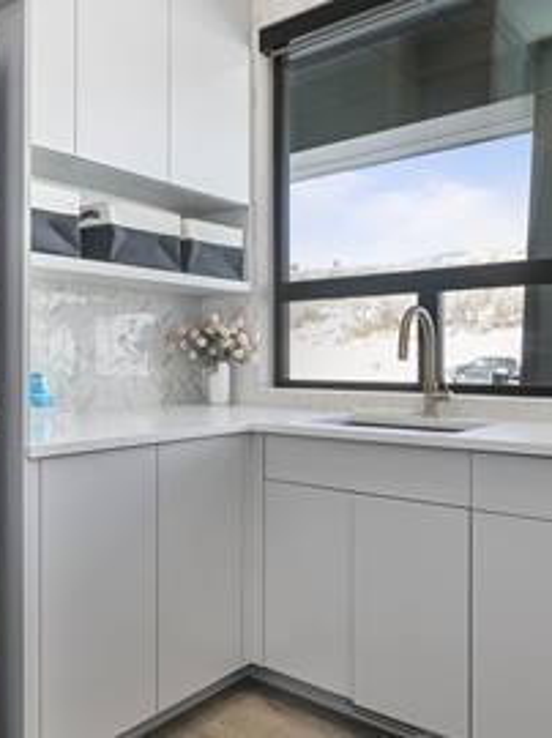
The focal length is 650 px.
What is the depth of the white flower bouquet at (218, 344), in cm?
269.3
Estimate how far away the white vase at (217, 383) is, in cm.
279.7
